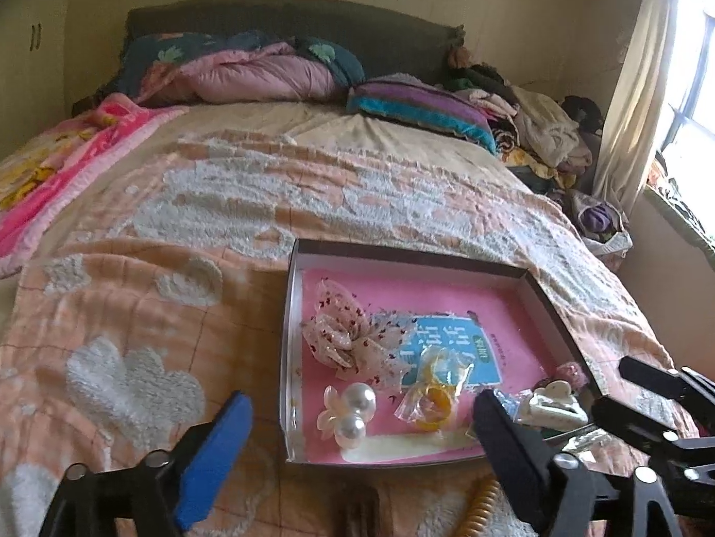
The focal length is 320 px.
Planning a pinch grasp: is the pearl flower clip near (347,415) narrower than the 50 millimetres finger gap? (Y/N) Y
Please compare the pearl flower clip near (347,415) and the speckled sheer fabric bow near (351,336) and say which is nearer to the camera. The pearl flower clip
What's the camera's distance to the purple-and-teal striped pillow near (423,105)? 967 millimetres
